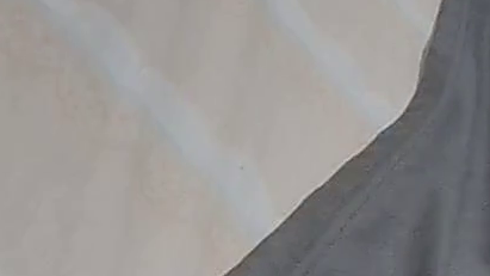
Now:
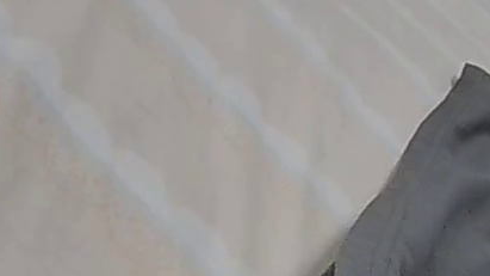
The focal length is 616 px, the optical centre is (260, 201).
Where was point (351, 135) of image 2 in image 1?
out of view
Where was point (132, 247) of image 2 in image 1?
[12, 42]
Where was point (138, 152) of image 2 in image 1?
out of view
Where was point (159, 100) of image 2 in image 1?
out of view
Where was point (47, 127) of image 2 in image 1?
out of view
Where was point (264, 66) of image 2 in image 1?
out of view
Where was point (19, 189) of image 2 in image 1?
out of view
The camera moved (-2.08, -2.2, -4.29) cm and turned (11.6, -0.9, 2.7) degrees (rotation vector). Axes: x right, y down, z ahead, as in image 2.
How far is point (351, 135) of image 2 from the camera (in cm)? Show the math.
Match in image 1: out of view, so can't triangulate
Depth by eye ≈ 30.6 cm
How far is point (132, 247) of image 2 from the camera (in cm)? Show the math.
Match in image 1: (12, 42)
Lens distortion: too large to triangulate
Depth by eye ≈ 19.8 cm
